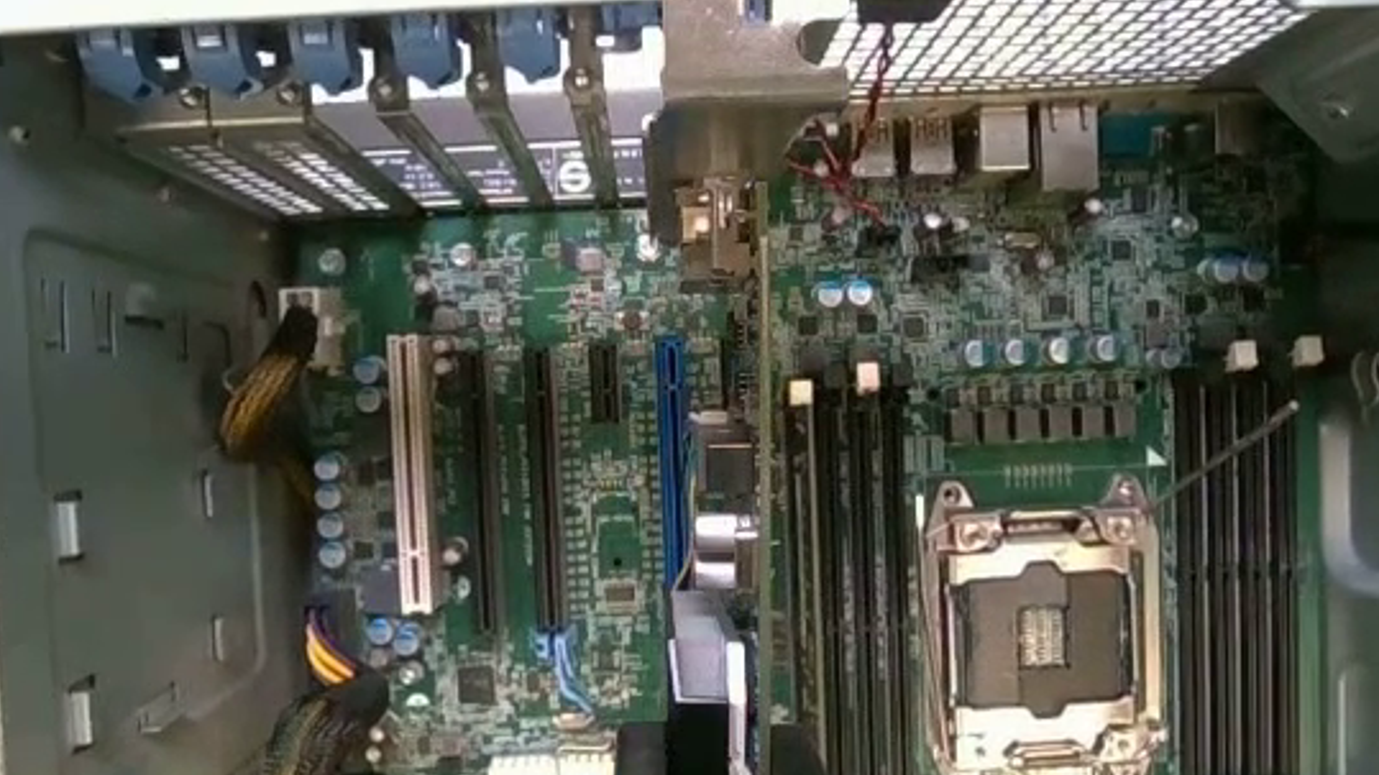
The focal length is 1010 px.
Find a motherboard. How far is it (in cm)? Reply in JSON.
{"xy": [1037, 448], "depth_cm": 31.9}
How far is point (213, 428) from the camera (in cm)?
26.8
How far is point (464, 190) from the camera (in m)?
0.287
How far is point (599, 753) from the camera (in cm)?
32.3
